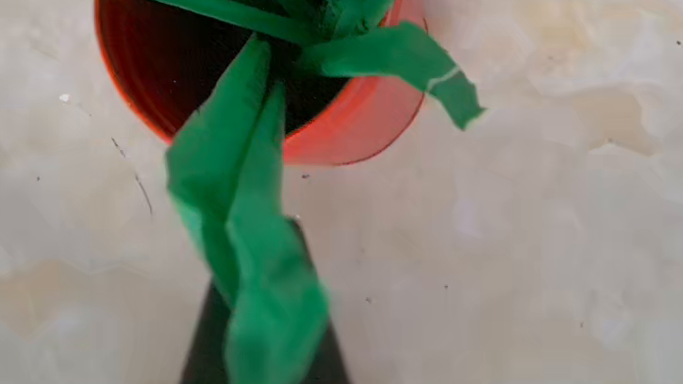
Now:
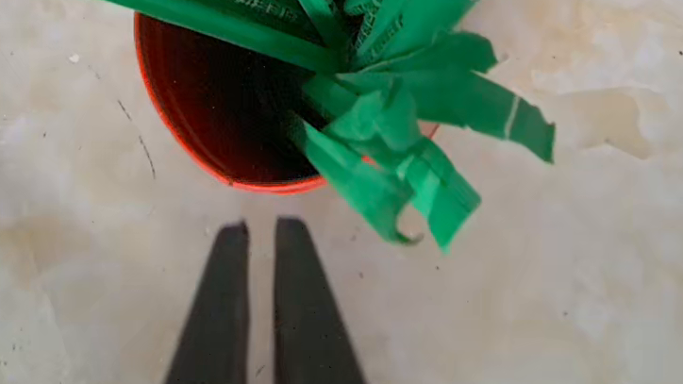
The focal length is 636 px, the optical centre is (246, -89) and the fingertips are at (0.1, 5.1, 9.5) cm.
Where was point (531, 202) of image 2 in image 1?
[538, 210]
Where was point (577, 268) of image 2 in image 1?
[591, 276]
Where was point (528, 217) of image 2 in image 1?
[536, 226]
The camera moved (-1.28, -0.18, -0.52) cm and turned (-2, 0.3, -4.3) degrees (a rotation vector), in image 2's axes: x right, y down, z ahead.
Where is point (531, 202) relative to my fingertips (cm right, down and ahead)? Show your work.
In image 1: (538, 210)
Lens distortion: small, but non-square pixels can throw off triangulation
Depth ≈ 30.2 cm
Right of the camera ≈ 13.6 cm
Down from the camera ≈ 12.9 cm
Offset = (right, down, depth) - fingertips = (13.6, 12.9, 30.2) - (0.1, 5.1, 9.5) = (13.5, 7.8, 20.7) cm
Between the fingers? no
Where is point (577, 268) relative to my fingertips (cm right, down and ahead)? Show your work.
In image 1: (591, 276)
Lens distortion: small, but non-square pixels can throw off triangulation
Depth ≈ 28.8 cm
Right of the camera ≈ 15.0 cm
Down from the camera ≈ 15.1 cm
Offset = (right, down, depth) - fingertips = (15.0, 15.1, 28.8) - (0.1, 5.1, 9.5) = (14.9, 10.0, 19.3) cm
Between the fingers? no
